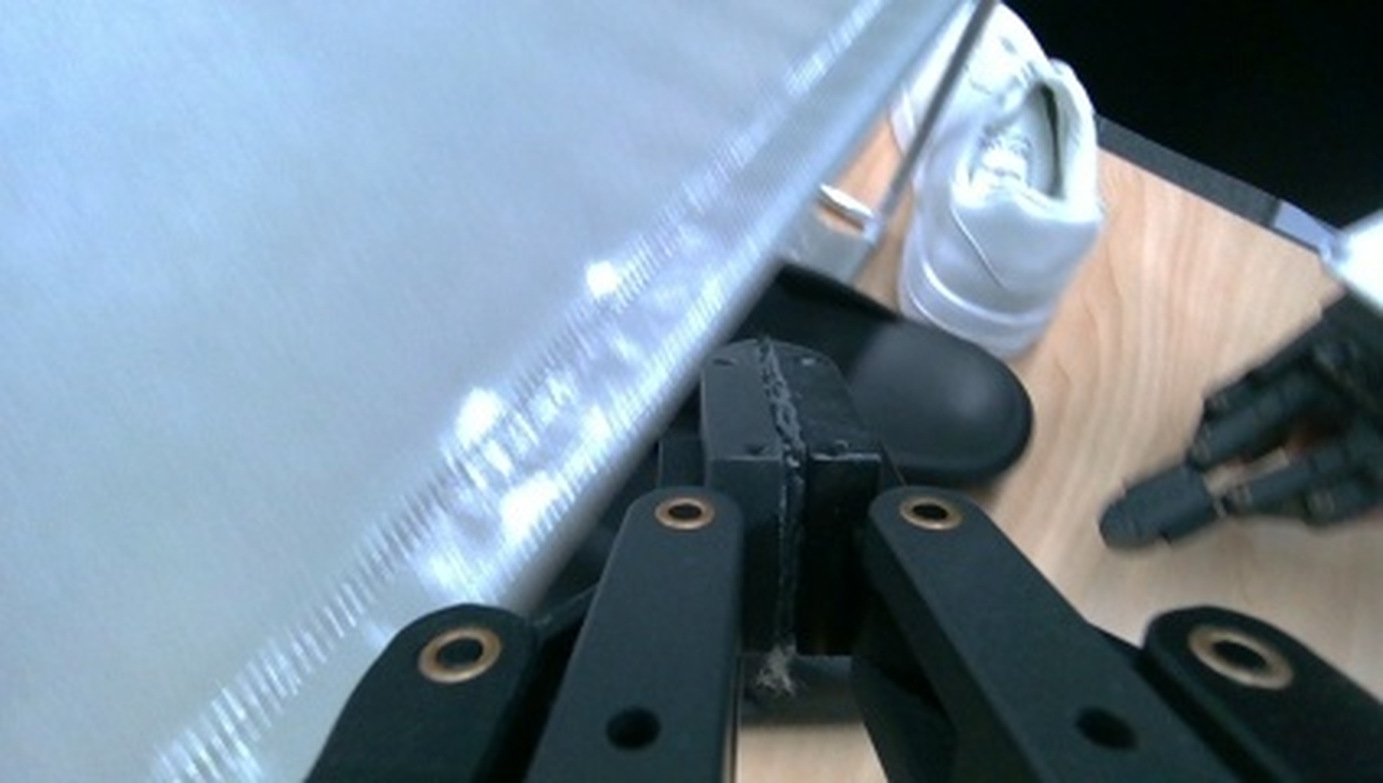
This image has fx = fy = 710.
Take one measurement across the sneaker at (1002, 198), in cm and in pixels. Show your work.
True size ≈ 9.5 cm
Edge pixels: (925, 160), (1091, 243)
Size in the image = √((1091 - 925)² + (243 - 160)²) = 186 px
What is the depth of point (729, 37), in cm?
19.9
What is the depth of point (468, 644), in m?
0.06
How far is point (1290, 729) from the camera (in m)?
0.05
